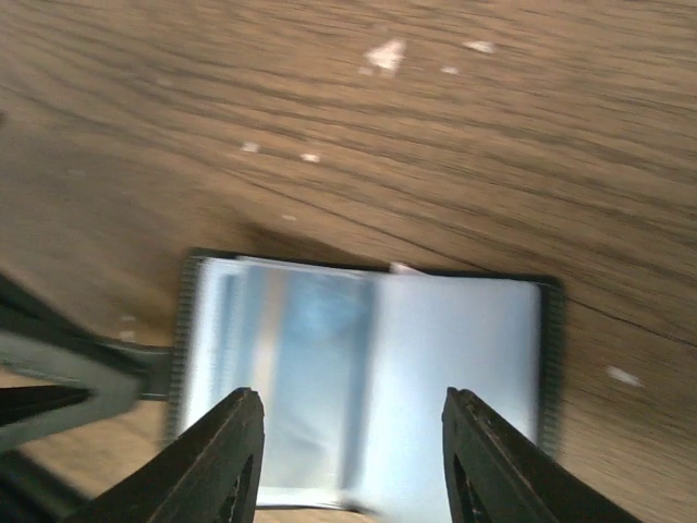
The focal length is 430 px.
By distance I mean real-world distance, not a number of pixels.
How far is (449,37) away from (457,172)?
63 millimetres

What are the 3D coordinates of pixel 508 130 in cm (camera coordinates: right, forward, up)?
(6.9, 17.9, 5.6)

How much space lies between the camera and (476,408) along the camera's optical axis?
0.082 meters

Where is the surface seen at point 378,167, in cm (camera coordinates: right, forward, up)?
(1.5, 19.3, 4.3)

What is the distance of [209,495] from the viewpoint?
2.61 inches

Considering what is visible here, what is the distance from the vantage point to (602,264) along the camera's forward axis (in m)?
0.165

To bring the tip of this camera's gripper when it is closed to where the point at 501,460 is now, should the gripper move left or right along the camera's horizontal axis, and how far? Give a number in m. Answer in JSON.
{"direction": "right", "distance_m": 0.022}

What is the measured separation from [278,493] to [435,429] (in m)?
0.069

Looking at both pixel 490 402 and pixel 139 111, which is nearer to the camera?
pixel 490 402

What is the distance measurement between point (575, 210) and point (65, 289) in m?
0.258

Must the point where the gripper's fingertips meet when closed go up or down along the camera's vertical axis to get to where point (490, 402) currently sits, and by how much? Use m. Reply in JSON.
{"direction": "down", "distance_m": 0.021}

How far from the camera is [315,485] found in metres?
0.174

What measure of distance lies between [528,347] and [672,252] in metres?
0.064

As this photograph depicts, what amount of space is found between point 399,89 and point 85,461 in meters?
0.244

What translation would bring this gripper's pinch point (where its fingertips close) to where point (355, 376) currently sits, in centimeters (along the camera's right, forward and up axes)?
(0.2, 8.2, -1.4)

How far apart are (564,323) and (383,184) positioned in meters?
0.094

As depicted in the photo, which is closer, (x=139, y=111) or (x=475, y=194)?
(x=475, y=194)

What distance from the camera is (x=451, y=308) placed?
0.577 feet

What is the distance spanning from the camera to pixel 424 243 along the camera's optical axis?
0.604ft

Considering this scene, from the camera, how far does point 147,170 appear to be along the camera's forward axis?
22.7 cm

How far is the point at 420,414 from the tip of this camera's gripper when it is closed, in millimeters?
86

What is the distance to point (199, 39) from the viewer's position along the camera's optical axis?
227mm

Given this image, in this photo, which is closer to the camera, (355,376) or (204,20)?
(355,376)

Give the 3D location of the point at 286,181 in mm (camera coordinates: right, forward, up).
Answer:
(-29, 204, 38)

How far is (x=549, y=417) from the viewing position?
16.2 cm
